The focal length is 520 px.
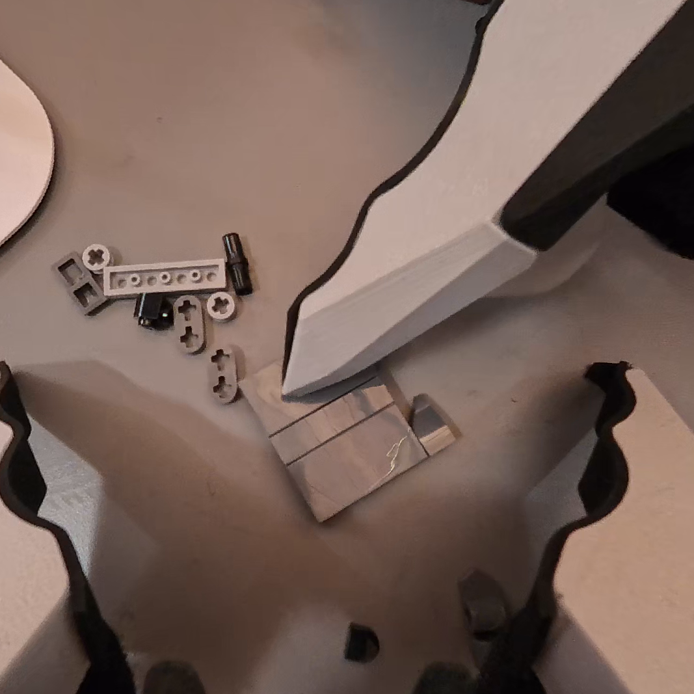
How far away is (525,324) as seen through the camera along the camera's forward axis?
0.478 ft

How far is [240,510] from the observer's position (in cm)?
13.0

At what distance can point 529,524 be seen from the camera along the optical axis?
5.27 inches

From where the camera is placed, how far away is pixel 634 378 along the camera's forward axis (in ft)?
0.379

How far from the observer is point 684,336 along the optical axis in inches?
5.80

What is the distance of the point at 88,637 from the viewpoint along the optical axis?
66 mm

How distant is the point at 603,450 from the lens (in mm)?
96

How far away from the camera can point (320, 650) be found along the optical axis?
124 mm

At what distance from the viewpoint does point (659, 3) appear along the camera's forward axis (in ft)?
0.234
